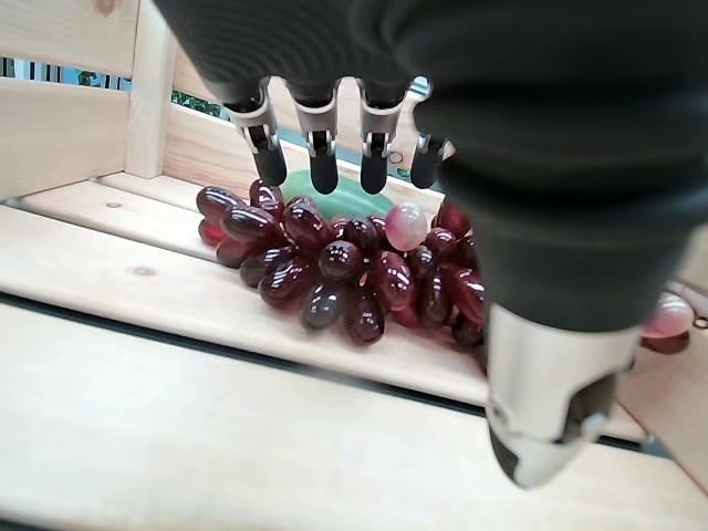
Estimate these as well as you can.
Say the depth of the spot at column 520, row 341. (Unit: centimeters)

~6.4 cm

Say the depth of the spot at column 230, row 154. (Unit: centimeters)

~36.9 cm

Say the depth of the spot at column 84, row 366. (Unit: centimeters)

~12.6 cm

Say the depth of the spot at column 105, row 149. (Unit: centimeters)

~31.7 cm

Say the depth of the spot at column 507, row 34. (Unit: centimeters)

~4.3 cm

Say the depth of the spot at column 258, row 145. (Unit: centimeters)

~15.7 cm

